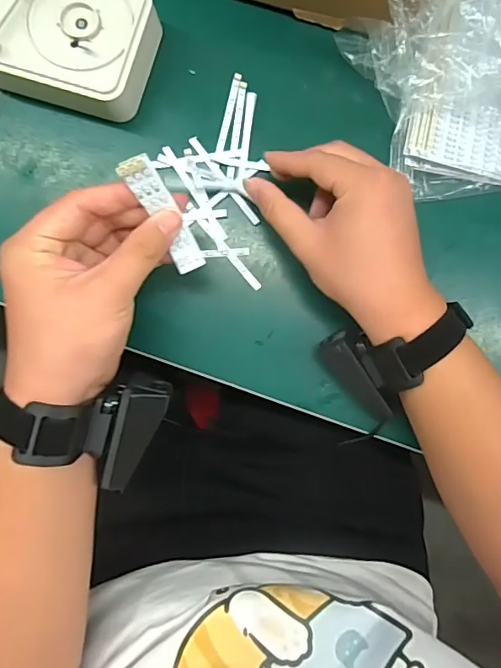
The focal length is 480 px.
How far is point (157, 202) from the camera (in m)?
0.30
